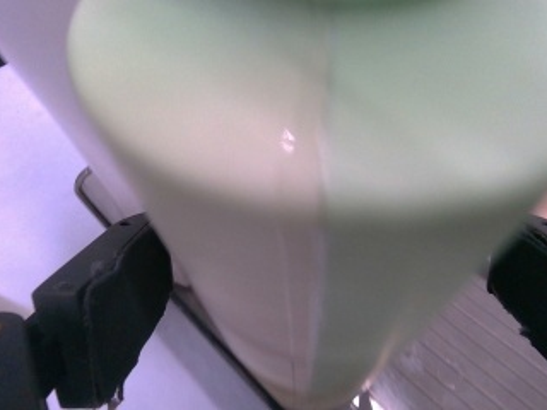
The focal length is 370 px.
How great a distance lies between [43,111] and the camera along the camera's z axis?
0.33m

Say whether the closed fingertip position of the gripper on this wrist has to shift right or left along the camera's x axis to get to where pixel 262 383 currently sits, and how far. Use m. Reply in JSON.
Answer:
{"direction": "left", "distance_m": 0.021}

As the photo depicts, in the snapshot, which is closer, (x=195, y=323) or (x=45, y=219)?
(x=195, y=323)

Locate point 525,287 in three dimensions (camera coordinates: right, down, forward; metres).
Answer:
(0.051, 0.017, 0.072)

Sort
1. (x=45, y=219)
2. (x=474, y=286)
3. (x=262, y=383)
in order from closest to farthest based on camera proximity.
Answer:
(x=262, y=383), (x=474, y=286), (x=45, y=219)

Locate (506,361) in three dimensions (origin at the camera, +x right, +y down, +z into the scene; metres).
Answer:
(0.124, 0.083, 0.189)

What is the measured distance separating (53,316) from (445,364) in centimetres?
19.2

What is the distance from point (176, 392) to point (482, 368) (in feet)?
0.53

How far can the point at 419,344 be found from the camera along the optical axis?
7.77 inches

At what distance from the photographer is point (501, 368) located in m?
0.19

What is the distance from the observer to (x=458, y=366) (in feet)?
0.62

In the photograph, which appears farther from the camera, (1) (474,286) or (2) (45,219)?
(2) (45,219)

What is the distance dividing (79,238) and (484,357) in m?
0.26

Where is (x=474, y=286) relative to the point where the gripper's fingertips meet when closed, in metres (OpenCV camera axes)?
(0.103, 0.042, 0.100)

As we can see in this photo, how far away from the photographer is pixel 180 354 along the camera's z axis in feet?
0.68

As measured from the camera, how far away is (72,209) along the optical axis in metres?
0.27

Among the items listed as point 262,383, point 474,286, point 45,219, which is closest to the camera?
point 262,383

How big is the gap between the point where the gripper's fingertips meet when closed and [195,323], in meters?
0.13

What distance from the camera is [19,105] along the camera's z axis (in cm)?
33.3

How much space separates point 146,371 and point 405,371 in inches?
5.42

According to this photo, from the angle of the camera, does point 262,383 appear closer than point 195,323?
Yes

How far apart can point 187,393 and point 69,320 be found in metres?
0.16

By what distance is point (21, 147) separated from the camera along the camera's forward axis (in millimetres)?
304

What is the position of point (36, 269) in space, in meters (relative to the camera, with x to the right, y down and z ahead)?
(-0.148, 0.040, 0.242)

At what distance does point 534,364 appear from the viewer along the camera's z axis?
0.19 meters
